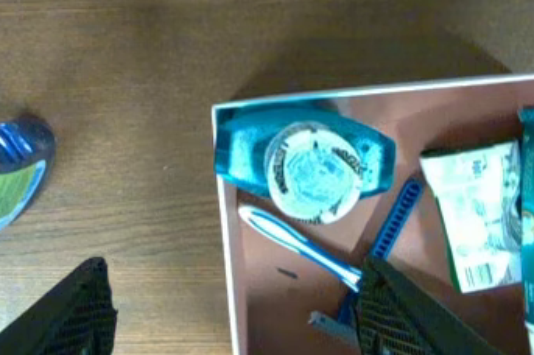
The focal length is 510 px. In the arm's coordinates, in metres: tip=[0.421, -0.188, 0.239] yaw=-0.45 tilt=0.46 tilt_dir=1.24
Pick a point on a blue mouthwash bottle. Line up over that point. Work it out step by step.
Blue mouthwash bottle: pixel (305, 158)
Where the gripper would land: (253, 186)
Offset right in the picture ≈ 0.019 m
Offset up in the picture ≈ 0.017 m
Picture right, in the arm's axes = (cos(yaw), sin(yaw)) = (cos(-0.45), sin(-0.45)) = (0.900, -0.435)
Picture up, in the arm's axes = (-sin(yaw), cos(yaw)) = (0.435, 0.900)
Move = offset right × picture right + offset up × picture up = 0.019 × (0.900, -0.435) + 0.017 × (0.435, 0.900) = (0.024, 0.007) m
Target = tip + move = (0.421, -0.188) + (0.024, 0.007) = (0.445, -0.181) m
Distance to move = √(0.024² + 0.007²) = 0.025 m
Lined up before the move (within 0.02 m)? 0.025 ≥ 0.02, so no
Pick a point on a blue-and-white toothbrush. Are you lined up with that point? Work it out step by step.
Blue-and-white toothbrush: pixel (267, 224)
Where the gripper would land: (253, 186)
Offset right in the picture ≈ 0.005 m
Offset up in the picture ≈ -0.043 m
Picture right, in the arm's axes = (cos(yaw), sin(yaw)) = (cos(-0.45), sin(-0.45)) = (0.900, -0.435)
Picture up, in the arm's axes = (-sin(yaw), cos(yaw)) = (0.435, 0.900)
Move = offset right × picture right + offset up × picture up = 0.005 × (0.900, -0.435) + (-0.043) × (0.435, 0.900) = (-0.014, -0.041) m
Target = tip + move = (0.421, -0.188) + (-0.014, -0.041) = (0.407, -0.229) m
Distance to move = √((-0.014)² + (-0.041)²) = 0.043 m
Lined up (within 0.02 m)? 0.043 ≥ 0.02, so no
